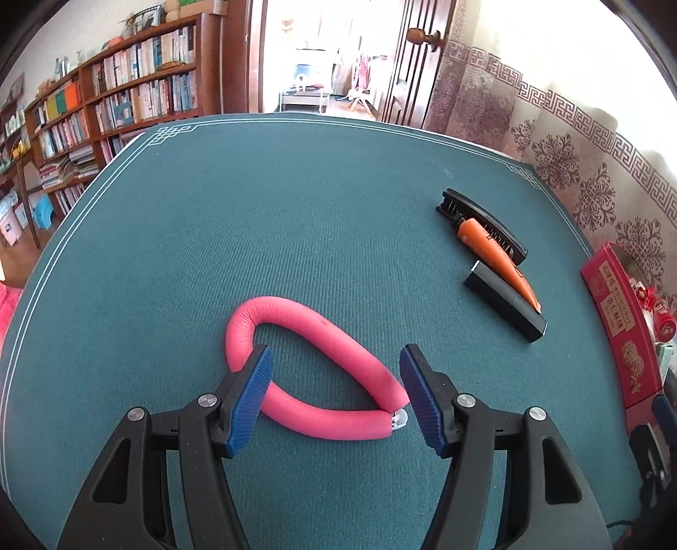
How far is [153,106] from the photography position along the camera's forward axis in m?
0.836

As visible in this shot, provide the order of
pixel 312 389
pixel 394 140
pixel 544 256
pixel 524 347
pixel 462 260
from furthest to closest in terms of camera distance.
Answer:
pixel 394 140
pixel 544 256
pixel 462 260
pixel 524 347
pixel 312 389

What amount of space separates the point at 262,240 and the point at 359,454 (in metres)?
0.159

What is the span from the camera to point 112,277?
0.500 feet

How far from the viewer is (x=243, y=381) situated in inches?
3.40

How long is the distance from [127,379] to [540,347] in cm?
30.0

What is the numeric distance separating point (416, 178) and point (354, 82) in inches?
165.63

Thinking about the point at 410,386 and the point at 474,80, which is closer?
the point at 410,386

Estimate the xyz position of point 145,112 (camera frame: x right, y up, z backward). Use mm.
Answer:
(-971, 871, -844)

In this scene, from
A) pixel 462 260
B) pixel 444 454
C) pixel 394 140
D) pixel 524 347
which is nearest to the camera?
pixel 444 454

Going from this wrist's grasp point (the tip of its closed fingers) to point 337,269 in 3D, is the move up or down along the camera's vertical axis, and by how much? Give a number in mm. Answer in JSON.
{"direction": "up", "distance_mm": 44}

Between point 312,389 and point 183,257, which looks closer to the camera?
point 312,389

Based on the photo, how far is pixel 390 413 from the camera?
0.118 m

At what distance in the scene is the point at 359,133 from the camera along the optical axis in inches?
13.15

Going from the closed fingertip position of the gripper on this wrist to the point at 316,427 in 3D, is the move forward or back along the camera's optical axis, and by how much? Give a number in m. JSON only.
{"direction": "back", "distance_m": 0.021}

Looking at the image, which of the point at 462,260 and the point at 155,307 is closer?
the point at 155,307

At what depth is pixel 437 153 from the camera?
334 mm

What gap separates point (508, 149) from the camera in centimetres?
47.8

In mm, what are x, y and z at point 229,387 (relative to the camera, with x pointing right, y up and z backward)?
(-37, -37, -82)

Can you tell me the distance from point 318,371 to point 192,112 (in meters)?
1.318

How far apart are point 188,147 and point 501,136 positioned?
0.663m

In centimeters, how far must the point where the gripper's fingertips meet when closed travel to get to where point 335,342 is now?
0.6

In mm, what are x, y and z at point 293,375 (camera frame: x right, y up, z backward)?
(-23, -51, -134)

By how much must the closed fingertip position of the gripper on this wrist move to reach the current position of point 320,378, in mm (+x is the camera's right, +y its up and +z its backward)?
(-8, -18, -4)

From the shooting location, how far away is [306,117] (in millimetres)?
355

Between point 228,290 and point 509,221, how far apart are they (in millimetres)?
307

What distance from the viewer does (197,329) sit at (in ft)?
0.466
